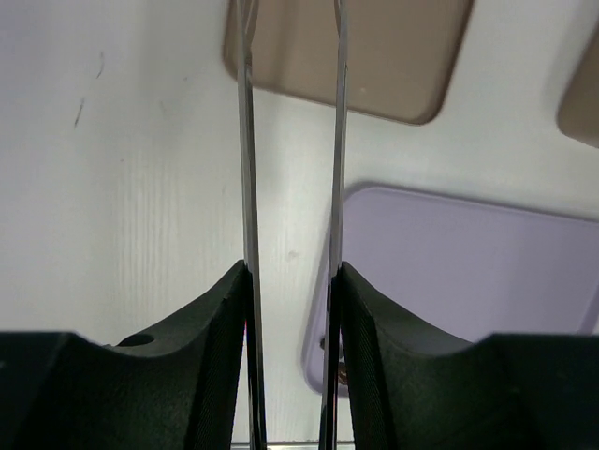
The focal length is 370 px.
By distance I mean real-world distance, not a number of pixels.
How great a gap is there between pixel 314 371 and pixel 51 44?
362mm

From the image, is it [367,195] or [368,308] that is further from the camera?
[367,195]

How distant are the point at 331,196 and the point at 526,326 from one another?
26.1 cm

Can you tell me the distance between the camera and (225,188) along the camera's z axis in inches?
12.47

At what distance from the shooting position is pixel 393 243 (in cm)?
34.7

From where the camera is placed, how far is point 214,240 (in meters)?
0.328

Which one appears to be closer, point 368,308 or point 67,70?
point 368,308

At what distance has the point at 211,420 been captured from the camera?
7.6 cm

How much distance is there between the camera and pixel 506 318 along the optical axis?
0.385 m

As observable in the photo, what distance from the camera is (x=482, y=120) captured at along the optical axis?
0.328 meters

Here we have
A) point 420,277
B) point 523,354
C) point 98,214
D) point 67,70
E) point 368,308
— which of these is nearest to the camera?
point 523,354

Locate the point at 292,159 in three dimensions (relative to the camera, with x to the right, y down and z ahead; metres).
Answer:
(-0.007, -0.058, 0.317)

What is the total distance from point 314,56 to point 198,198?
151 millimetres

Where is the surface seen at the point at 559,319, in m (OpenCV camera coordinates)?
(0.280, 0.100, 0.393)

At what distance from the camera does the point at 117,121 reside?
0.958 ft

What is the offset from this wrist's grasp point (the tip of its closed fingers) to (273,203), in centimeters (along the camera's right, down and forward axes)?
(-2.0, -3.9, 17.6)

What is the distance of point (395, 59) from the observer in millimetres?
303

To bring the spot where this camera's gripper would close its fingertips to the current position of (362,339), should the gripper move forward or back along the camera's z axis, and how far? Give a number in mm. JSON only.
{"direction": "back", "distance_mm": 64}

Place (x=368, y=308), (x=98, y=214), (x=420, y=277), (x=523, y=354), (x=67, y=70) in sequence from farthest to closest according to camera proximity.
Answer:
(x=420, y=277) > (x=98, y=214) > (x=67, y=70) > (x=368, y=308) > (x=523, y=354)

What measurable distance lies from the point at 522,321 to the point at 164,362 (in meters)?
0.432

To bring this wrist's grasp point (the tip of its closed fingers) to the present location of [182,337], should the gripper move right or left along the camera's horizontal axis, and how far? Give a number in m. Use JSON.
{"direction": "left", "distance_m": 0.021}

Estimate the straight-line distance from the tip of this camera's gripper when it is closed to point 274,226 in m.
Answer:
0.184

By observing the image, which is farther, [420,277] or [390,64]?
[420,277]

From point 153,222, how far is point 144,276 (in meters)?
0.051

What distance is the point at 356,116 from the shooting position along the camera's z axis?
1.028 feet

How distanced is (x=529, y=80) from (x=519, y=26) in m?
0.045

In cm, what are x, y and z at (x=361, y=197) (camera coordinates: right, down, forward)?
(5.5, -2.7, 33.1)
